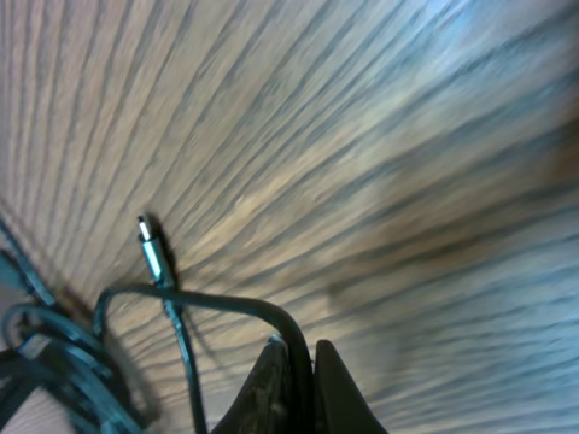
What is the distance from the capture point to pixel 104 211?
164 mm

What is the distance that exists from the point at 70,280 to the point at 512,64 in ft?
0.737

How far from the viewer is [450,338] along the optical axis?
3.86 inches

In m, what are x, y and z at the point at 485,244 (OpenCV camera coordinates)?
(0.043, 0.006, 0.083)

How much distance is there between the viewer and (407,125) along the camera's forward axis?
8.1cm

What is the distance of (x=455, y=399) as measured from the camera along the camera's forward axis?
106mm

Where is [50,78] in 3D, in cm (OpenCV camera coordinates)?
(-8.5, -4.9, 14.3)

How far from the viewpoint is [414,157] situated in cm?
8.3

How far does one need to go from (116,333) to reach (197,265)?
0.333 ft

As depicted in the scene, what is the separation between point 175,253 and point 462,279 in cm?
10.3

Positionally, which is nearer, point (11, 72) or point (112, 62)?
point (112, 62)

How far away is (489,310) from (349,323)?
4.1cm

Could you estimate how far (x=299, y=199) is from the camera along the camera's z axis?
0.105 m

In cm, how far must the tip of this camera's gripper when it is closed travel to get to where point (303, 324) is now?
3.3

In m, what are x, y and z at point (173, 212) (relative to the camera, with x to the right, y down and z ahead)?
(-0.040, -0.001, 0.139)

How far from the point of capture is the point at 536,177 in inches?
2.82

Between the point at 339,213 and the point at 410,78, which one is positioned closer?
the point at 410,78

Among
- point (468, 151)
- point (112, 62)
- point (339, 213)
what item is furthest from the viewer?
point (112, 62)

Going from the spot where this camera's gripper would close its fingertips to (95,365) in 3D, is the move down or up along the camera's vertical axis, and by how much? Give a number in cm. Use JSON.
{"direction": "down", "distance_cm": 5.0}

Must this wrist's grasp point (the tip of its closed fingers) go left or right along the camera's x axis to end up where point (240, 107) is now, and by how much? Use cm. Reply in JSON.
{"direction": "left", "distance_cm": 1.8}

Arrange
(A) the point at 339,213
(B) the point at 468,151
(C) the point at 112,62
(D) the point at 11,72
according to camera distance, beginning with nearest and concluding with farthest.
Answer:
1. (B) the point at 468,151
2. (A) the point at 339,213
3. (C) the point at 112,62
4. (D) the point at 11,72

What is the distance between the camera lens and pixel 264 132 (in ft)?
0.334

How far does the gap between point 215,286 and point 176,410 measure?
11.6 centimetres

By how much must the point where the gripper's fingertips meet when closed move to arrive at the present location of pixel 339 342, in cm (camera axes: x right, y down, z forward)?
(1.1, 0.5, 2.7)

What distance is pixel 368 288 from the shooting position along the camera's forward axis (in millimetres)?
106

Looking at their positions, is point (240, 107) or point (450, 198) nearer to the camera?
point (450, 198)

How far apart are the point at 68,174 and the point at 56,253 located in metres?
0.064
